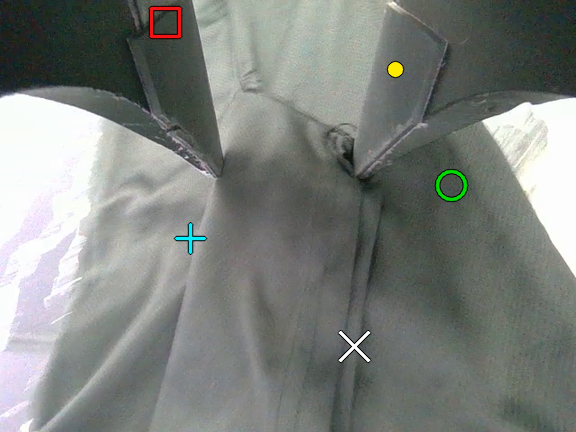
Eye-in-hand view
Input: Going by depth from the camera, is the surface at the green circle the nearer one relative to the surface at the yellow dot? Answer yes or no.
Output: no
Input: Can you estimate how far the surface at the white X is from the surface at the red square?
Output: Roughly 0.117 m.
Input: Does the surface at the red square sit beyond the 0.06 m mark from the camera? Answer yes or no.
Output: yes
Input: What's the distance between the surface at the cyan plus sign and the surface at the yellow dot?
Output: approx 0.115 m
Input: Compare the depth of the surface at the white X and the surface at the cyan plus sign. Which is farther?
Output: The surface at the cyan plus sign, it's more distant.
